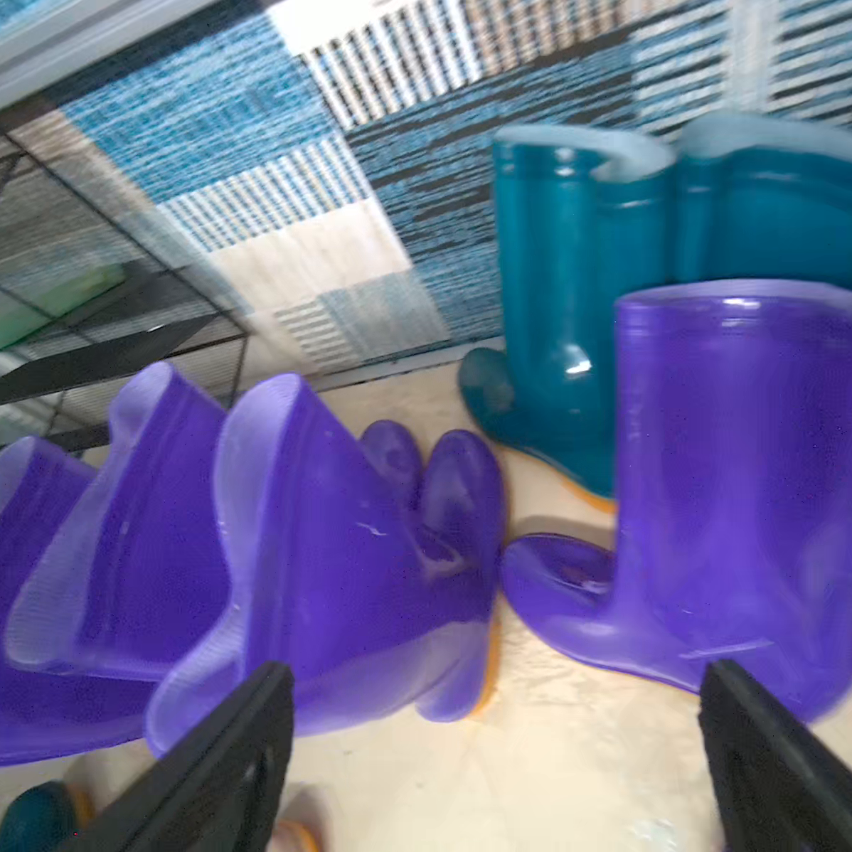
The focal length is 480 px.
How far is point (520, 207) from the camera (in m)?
0.321
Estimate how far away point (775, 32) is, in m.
0.361
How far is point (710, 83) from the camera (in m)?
0.390
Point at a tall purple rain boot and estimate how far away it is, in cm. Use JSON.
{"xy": [783, 382], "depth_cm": 22.7}
